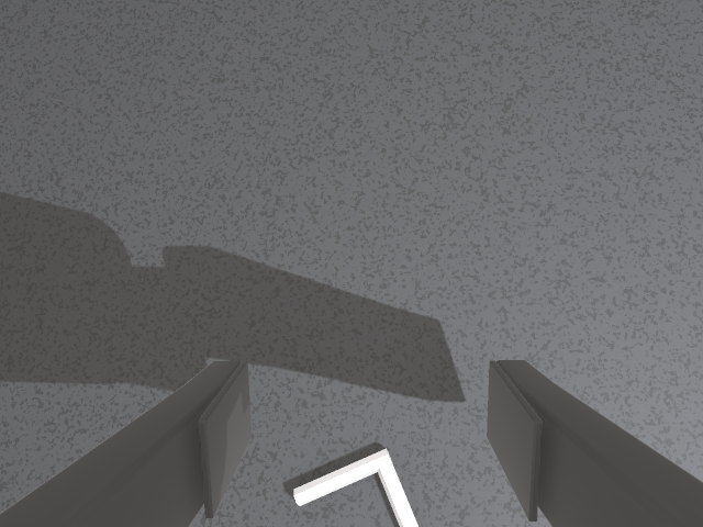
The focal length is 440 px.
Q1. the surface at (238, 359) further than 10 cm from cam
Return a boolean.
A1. True

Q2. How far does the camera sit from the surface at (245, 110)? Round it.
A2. Around 17 cm

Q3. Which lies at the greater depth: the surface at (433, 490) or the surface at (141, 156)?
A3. The surface at (141, 156)

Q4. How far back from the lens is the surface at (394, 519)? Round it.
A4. Around 14 cm

